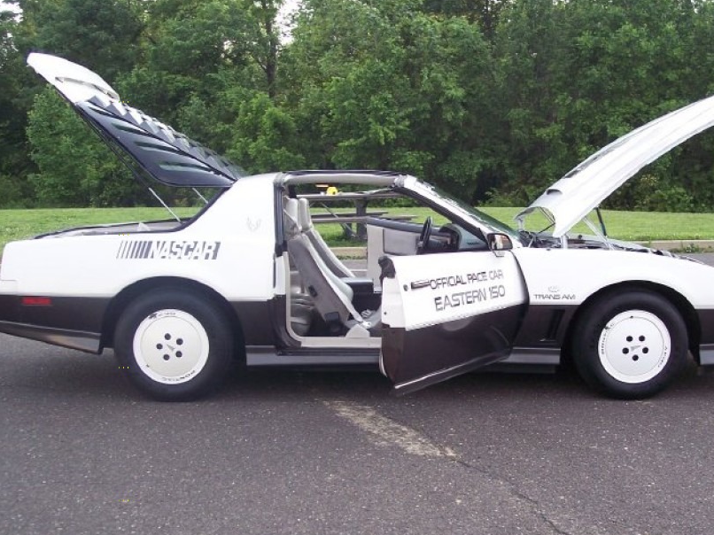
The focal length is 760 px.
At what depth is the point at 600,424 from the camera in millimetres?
4202

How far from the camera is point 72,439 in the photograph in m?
4.16

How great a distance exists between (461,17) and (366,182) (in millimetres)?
30606

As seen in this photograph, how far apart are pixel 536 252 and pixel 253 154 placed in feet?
94.5

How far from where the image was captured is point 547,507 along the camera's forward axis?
10.6 ft

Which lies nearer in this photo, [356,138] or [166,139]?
[166,139]

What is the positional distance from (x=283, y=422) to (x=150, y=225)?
2.01 m

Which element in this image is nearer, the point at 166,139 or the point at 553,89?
the point at 166,139

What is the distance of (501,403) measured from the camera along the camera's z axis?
4.63 meters

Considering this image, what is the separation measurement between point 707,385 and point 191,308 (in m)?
3.35

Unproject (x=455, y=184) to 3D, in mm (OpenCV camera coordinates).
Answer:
(4163, -3487, 31736)

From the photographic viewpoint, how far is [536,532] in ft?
9.91

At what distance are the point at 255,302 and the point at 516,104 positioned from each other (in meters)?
28.7

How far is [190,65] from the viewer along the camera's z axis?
1510 inches

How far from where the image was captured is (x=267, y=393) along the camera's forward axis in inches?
194

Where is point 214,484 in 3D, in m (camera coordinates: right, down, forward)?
(-0.66, 1.00, 3.55)

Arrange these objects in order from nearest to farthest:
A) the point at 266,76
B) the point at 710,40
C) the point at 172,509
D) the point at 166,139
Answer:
the point at 172,509, the point at 166,139, the point at 710,40, the point at 266,76

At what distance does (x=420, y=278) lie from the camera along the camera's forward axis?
13.4 feet

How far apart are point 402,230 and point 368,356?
4.93 feet

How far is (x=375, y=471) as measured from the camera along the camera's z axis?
366cm

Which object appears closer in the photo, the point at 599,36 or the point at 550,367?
the point at 550,367

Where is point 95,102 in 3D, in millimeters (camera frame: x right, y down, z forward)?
(-1662, -1051, 4910)

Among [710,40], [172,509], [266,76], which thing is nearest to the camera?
[172,509]
